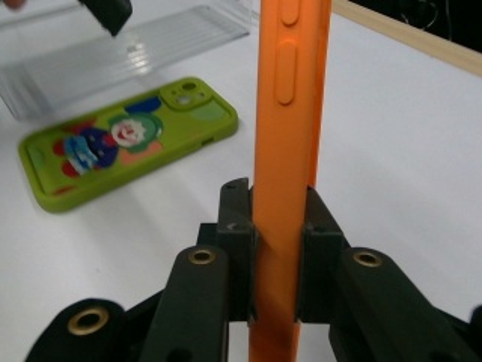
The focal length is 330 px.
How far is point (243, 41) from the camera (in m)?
0.35
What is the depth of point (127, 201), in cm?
21.6
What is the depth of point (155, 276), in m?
0.18
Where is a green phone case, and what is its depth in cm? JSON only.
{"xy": [83, 156], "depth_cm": 22.6}
